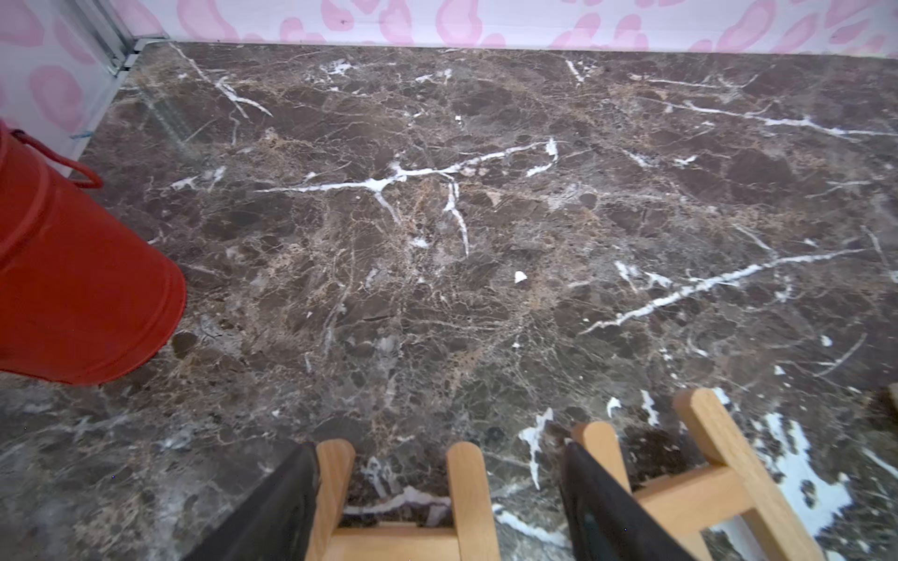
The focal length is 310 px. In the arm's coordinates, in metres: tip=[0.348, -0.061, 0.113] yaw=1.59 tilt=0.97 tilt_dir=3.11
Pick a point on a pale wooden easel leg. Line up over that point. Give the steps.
Pale wooden easel leg: pixel (469, 485)
Going straight down, the gripper lands at: (426, 459)
Error right in the picture ≈ 0.020 m
Error up in the picture ≈ -0.010 m
Picture right, in the arm's axes = (cos(yaw), sin(yaw)) = (cos(1.59), sin(1.59)) = (-0.019, 1.000)
Picture up, in the arm's axes = (-sin(yaw), cos(yaw)) = (-1.000, -0.019)
Move = error right × picture right + error up × picture up = 0.020 × (-0.019, 1.000) + (-0.010) × (-1.000, -0.019) = (0.010, 0.020) m
Target = tip + move = (0.348, -0.061) + (0.010, 0.020) = (0.358, -0.041) m
Distance to move = √(0.010² + 0.020²) = 0.022 m
Lined up already (within 0.02 m)? 0.022 ≥ 0.02, so no
